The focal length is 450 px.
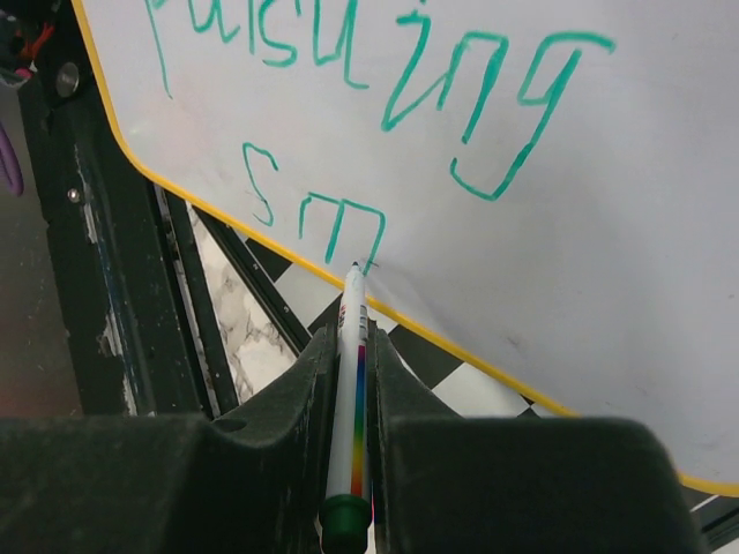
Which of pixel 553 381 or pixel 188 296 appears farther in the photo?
pixel 188 296

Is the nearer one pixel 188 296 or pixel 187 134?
pixel 187 134

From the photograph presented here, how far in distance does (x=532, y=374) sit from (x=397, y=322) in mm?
68

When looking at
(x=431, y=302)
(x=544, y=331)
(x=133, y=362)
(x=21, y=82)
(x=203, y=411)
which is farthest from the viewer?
(x=21, y=82)

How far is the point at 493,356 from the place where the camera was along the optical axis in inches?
7.99

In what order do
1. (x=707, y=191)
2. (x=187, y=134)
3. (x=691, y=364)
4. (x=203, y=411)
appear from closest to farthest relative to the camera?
1. (x=707, y=191)
2. (x=691, y=364)
3. (x=187, y=134)
4. (x=203, y=411)

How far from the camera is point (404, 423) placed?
0.038 m

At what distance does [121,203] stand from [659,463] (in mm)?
411

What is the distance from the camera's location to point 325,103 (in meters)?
0.170

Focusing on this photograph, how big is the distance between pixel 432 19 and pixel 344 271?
0.399ft

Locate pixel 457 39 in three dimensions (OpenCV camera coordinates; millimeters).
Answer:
(25, -70, 131)

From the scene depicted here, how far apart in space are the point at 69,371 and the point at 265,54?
1.138ft

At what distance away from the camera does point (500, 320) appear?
0.617 feet

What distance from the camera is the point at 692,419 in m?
0.166

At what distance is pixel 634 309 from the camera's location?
0.500 feet

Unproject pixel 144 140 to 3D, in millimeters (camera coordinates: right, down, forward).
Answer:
(-126, -77, 248)

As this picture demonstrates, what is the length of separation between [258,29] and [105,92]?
12.7cm

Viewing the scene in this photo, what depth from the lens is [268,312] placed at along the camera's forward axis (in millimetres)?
280

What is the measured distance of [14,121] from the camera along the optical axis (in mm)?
428

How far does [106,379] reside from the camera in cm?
36.4

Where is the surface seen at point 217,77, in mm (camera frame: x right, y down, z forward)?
(-66, -86, 191)

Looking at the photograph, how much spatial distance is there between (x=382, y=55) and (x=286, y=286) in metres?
0.160

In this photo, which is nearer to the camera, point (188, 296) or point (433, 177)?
point (433, 177)
